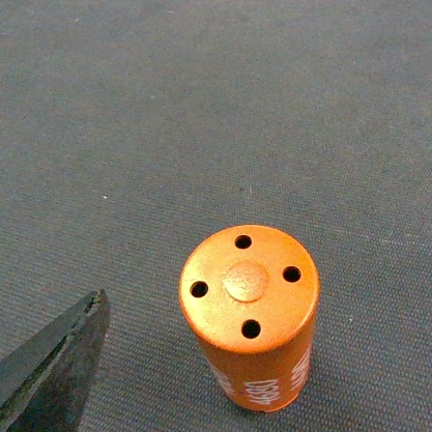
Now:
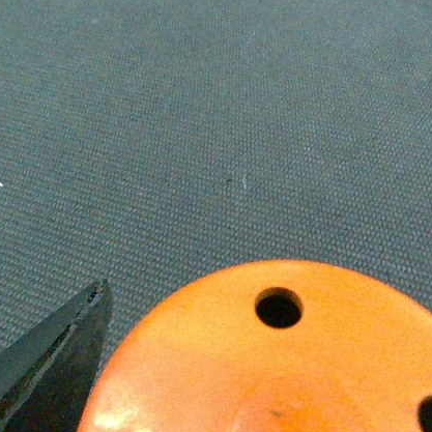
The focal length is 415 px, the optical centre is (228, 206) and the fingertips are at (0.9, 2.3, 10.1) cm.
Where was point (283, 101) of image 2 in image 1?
[274, 141]
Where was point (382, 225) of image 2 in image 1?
[332, 209]
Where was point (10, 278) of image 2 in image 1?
[117, 246]
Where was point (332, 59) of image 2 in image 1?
[305, 114]
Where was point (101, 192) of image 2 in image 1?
[165, 199]
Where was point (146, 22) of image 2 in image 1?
[185, 96]
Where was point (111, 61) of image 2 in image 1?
[165, 122]
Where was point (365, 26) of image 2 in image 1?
[328, 92]
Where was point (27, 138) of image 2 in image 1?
[117, 170]
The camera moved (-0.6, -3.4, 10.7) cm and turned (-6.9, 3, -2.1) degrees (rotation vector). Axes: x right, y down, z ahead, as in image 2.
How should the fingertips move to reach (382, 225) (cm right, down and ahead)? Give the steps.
In image 1: (332, 209)
Lens distortion: small
Without the rotation = (332, 209) rotated by (6.9, -3, 2.1) degrees = (310, 162)
Parallax in x = 310 - 382 = -72 px
Pixels from centre = 310 - 228 = 82 px
Depth = (focal length * move right - pixels from centre * move ahead) / parallax = (415 * (-0.6) - 82 * 10.7) / (-72) = (-249 - 877.4) / (-72) = -1126.4 / (-72) = 15.6 cm
Right of the camera = (x - centre x) * depth / focal length = (382 - 228) * 15.6 / 415 = 5.8 cm
Down from the camera = (y - centre y) * depth / focal length = (225 - 206) * 15.6 / 415 = 0.7 cm
Offset = (right, down, depth) - fingertips = (5.8, 0.7, 15.6) - (0.9, 2.3, 10.1) = (4.9, -1.6, 5.5) cm
Is that point where the fingertips would close? no
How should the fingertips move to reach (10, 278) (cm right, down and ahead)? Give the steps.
In image 1: (117, 246)
Lens distortion: small
Without the rotation = (117, 246) rotated by (6.9, -3, 2.1) degrees = (93, 192)
Parallax in y = 192 - 278 = -86 px
Pixels from centre = 192 - 206 = -14 px
Depth = (focal length * move down - pixels from centre * move ahead) / parallax = (415 * (-3.4) - (-14) * 10.7) / (-86) = (-1411 - (-149.8)) / (-86) = -1261.2 / (-86) = 14.7 cm
Right of the camera = (x - centre x) * depth / focal length = (10 - 228) * 14.7 / 415 = -7.7 cm
Down from the camera = (y - centre y) * depth / focal length = (278 - 206) * 14.7 / 415 = 2.6 cm
Offset = (right, down, depth) - fingertips = (-7.7, 2.6, 14.7) - (0.9, 2.3, 10.1) = (-8.6, 0.3, 4.6) cm
Is that point where the fingertips would close? no
